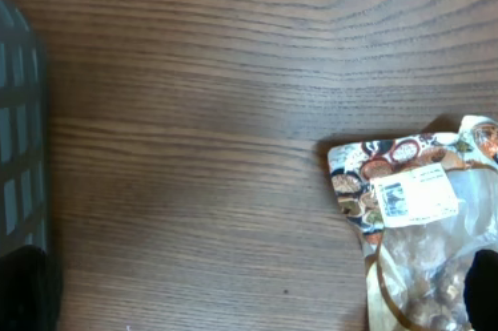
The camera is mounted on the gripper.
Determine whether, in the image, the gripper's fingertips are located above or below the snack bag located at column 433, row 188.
below
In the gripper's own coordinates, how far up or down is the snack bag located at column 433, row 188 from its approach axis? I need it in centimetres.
down 9.8cm
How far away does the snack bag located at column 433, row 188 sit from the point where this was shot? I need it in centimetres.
28.8cm
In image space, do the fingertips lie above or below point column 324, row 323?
above
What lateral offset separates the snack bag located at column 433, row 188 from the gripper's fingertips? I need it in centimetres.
right 11.5cm
